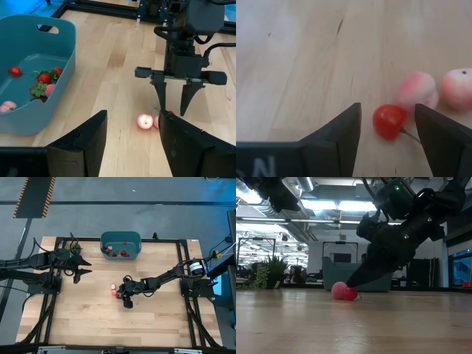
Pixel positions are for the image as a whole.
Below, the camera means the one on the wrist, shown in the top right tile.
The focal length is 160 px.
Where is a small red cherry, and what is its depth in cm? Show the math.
Position in the image: (388, 121)
Edges: (396, 139), (398, 105)
Span in the image = √((398 - 396)² + (139 - 105)²) = 34 px
Actual span ≈ 2.5 cm
Depth = focal length × actual span / span in the image = 160 × 2.5 / 34 = 11.8 cm
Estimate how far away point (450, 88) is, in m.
0.118
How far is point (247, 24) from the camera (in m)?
0.209
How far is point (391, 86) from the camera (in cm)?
14.7
